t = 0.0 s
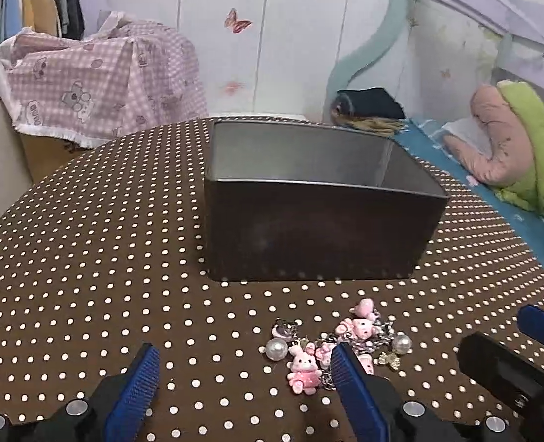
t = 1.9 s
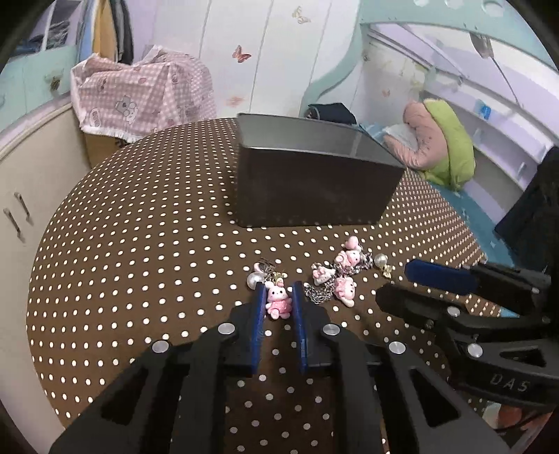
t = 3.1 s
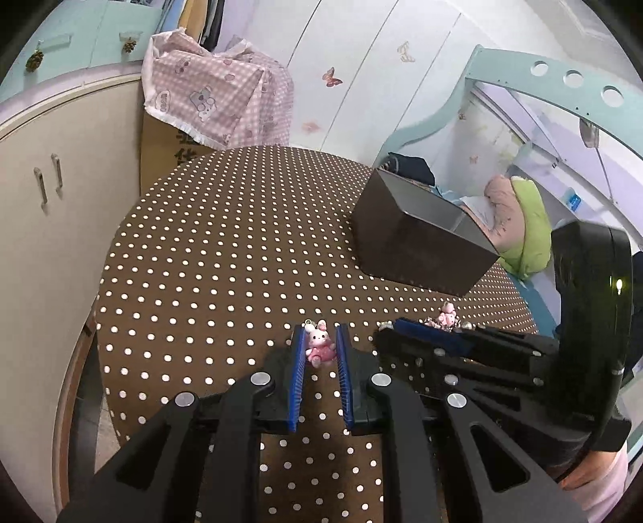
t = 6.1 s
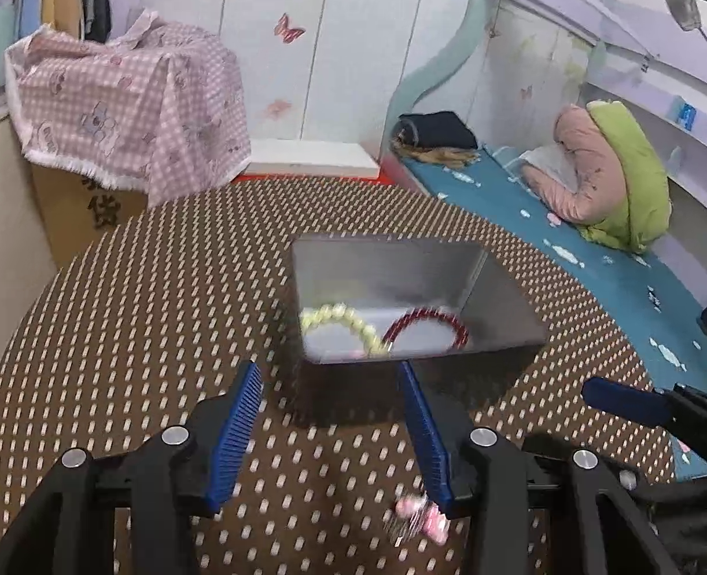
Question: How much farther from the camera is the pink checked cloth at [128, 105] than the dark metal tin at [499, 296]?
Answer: The gap is 13.6 inches.

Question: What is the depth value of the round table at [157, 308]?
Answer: 9.4 inches.

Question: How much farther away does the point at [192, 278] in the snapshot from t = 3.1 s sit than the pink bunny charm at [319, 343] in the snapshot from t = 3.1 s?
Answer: Roughly 0.9 inches.

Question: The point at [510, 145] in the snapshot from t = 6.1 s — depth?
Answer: That's 67.1 inches.

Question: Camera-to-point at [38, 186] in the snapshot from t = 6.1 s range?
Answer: 25.5 inches or so.

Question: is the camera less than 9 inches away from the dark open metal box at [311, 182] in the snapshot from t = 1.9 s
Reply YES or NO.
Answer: YES

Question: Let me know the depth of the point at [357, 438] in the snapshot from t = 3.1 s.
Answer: Somewhere near 4.6 inches.

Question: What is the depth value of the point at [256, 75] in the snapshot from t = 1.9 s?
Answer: Depth: 47.1 inches.

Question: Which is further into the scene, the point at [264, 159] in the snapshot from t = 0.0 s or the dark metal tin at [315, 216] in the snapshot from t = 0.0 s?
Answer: That would be the point at [264, 159] in the snapshot from t = 0.0 s.

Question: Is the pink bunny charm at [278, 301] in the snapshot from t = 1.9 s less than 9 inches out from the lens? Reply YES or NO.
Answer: YES

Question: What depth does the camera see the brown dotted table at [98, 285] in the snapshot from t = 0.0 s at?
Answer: Looks like 6.5 inches.

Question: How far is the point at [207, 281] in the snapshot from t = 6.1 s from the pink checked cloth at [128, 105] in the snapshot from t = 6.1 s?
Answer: Somewhere around 24.1 inches.

